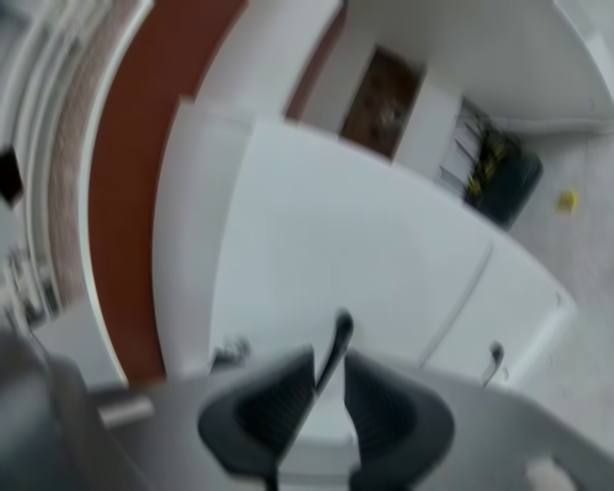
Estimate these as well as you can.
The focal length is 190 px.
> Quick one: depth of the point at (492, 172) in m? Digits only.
0.468
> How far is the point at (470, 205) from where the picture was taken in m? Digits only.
0.545
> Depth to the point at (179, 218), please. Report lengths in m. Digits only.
0.136
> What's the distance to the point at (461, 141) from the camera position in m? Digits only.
0.487
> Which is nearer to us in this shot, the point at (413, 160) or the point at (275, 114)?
point at (275, 114)
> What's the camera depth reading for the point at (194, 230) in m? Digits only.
0.137
